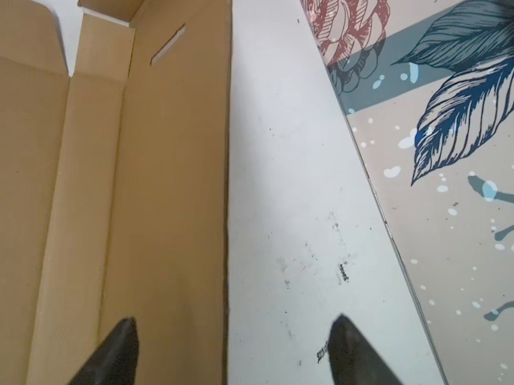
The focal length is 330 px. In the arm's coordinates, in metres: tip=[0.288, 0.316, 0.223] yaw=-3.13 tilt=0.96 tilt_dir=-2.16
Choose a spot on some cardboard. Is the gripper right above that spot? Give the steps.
Cardboard: pixel (1, 203)
Going straight down, the gripper lands at: (68, 279)
Offset right in the image ≈ -0.051 m
Offset up in the image ≈ 0.051 m
Image right, in the arm's axes = (cos(yaw), sin(yaw)) = (cos(-3.13), sin(-3.13)) = (-1.000, -0.012)
Image up, in the arm's axes = (-sin(yaw), cos(yaw)) = (0.012, -1.000)
Move = offset right × image right + offset up × image up = -0.051 × (-1.000, -0.012) + 0.051 × (0.012, -1.000) = (0.052, -0.050) m
New position = tip + move = (0.288, 0.316) + (0.052, -0.050) = (0.340, 0.266) m
Length of the move = √(0.052² + (-0.050)²) = 0.072 m
Lined up (within 0.02 m)? 0.072 ≥ 0.02, so no
